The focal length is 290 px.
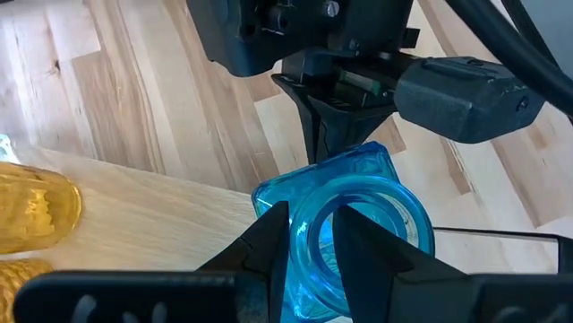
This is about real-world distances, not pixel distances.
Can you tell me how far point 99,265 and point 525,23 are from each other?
500mm

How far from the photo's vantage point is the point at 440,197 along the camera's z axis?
29.1cm

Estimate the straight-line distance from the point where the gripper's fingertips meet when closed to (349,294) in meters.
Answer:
0.033

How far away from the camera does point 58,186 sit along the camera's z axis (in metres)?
0.217

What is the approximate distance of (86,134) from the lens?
0.291m

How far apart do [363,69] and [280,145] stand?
165 millimetres

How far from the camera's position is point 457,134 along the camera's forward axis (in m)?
0.094

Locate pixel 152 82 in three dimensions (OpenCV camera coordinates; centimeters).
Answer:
(-14.3, -8.6, 30.4)

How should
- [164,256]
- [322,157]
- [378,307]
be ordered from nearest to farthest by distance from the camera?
[378,307] < [322,157] < [164,256]

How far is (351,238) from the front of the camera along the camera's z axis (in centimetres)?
8.1

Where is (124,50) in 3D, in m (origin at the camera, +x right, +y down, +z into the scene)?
(-0.177, -0.122, 0.310)

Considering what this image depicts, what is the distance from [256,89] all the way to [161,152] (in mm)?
117

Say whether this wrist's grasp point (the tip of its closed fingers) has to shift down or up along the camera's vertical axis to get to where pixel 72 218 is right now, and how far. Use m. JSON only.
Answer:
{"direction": "down", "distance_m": 0.023}

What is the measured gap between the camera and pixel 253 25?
0.105 m

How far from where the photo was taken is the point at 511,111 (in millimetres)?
96

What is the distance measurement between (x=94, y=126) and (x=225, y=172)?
0.467 ft

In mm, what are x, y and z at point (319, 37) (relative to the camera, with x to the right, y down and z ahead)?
(14, -56, 128)

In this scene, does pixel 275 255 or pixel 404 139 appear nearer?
pixel 275 255

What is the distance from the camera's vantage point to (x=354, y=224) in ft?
0.275

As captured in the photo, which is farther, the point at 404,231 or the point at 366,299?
the point at 404,231

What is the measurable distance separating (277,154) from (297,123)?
3.9 cm

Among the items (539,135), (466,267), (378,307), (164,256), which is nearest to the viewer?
(378,307)

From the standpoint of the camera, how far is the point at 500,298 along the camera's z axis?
3.6 centimetres

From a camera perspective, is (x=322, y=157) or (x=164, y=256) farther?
(x=164, y=256)

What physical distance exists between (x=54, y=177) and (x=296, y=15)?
22.5 cm

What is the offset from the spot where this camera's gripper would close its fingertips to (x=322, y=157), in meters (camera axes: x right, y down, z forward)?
(0.012, -0.023, 0.074)

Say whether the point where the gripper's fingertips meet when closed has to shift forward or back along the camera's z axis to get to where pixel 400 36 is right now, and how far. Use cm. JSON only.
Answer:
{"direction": "forward", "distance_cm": 3.2}
